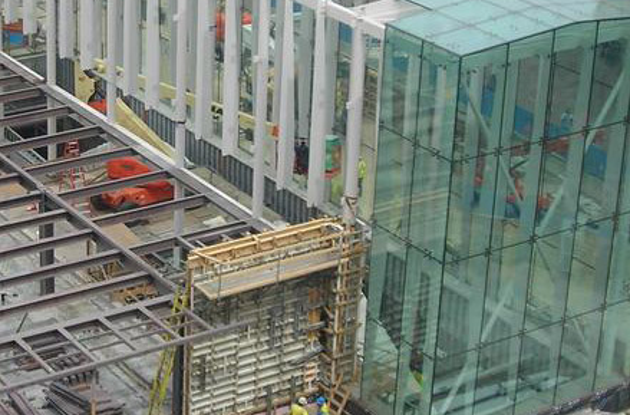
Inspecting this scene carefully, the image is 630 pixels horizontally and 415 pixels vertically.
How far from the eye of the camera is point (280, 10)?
4422 cm

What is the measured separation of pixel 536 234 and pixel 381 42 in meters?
5.96

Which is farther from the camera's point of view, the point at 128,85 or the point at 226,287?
the point at 128,85

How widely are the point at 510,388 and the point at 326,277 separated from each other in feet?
17.3

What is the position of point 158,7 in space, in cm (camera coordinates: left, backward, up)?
(465, -4955, 595)

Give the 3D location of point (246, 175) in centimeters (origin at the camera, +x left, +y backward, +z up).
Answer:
(198, -4822, 91)

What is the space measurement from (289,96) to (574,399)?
10688 mm

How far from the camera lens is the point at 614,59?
40.5m

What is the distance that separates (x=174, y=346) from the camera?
131 ft

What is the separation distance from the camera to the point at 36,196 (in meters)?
47.4

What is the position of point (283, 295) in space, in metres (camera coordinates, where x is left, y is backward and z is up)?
(0.79, -41.96, -2.19)

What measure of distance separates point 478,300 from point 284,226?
265 inches

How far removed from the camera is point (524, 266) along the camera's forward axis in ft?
134

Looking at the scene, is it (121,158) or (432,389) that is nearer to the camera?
(432,389)

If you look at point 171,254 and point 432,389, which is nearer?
point 432,389

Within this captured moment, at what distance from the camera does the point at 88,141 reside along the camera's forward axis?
57.7 meters

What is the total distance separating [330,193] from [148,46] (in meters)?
8.49

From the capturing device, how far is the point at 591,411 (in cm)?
4400

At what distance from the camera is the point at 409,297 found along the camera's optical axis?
40.8m

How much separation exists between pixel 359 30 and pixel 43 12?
62.5ft

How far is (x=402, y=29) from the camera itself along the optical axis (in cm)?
3932
